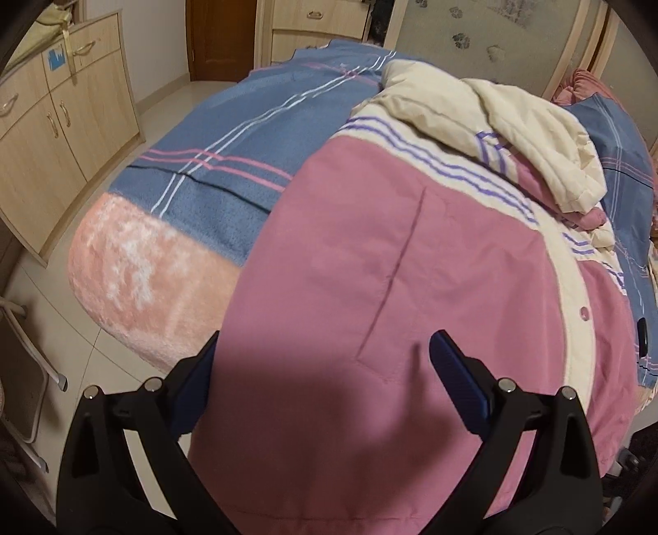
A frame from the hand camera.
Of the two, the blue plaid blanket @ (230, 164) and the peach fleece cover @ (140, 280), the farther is the blue plaid blanket.
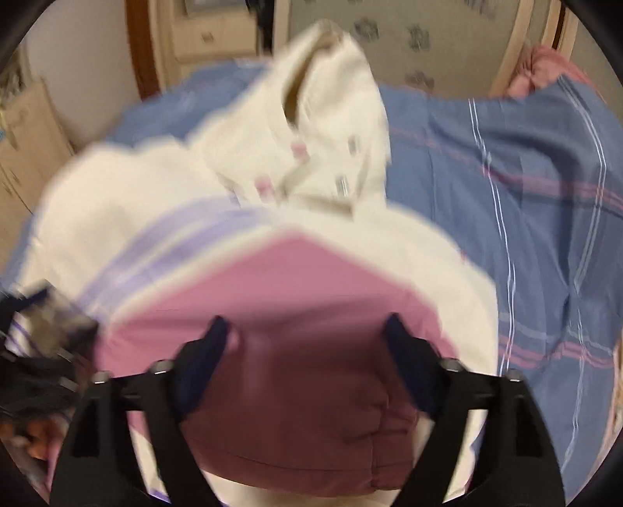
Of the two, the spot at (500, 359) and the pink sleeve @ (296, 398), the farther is the spot at (500, 359).
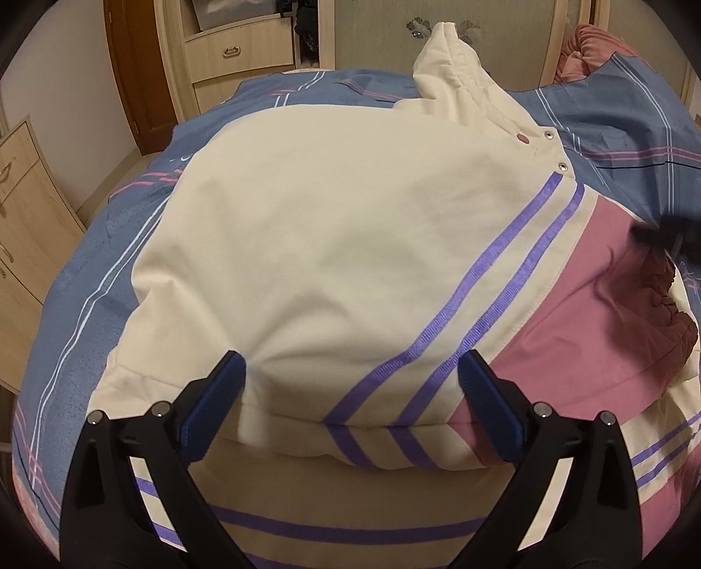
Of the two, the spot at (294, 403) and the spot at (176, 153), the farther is the spot at (176, 153).
